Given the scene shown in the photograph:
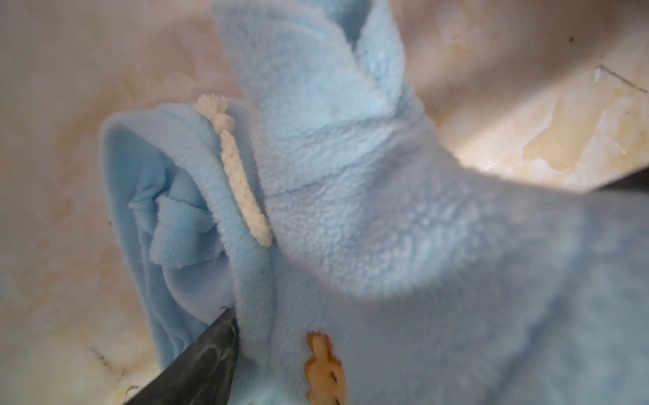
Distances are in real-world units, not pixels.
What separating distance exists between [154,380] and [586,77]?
0.203 metres

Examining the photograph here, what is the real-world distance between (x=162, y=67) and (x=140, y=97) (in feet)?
0.054

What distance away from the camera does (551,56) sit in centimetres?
10.7

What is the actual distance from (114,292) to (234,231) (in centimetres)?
9.8

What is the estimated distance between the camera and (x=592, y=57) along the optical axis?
10.8 cm

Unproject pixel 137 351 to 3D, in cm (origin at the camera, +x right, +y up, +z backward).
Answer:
(-10.3, -8.0, -12.2)

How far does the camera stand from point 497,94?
4.27 inches

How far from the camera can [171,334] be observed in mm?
108

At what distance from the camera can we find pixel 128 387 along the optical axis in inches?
4.93

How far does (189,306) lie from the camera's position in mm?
98

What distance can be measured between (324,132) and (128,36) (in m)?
0.109

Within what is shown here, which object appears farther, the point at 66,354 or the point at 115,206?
the point at 66,354

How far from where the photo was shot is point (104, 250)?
0.369 feet

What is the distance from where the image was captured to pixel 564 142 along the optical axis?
0.374ft

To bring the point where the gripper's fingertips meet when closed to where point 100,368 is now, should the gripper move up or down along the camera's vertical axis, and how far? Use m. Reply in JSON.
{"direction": "down", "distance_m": 0.038}

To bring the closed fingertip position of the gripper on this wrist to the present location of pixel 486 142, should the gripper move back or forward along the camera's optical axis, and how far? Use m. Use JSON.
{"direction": "forward", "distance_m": 0.018}

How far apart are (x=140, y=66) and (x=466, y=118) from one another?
0.498 ft

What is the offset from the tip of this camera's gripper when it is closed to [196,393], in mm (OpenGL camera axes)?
(-38, -4, 28)

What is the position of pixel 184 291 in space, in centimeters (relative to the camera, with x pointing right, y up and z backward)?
(-6.2, -4.0, -9.8)

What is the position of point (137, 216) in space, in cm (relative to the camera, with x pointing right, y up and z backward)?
(-8.3, -1.0, -9.9)

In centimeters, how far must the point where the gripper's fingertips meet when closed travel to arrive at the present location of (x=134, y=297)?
10.2

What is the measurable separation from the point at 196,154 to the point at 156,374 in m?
0.128

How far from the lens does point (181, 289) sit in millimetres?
98
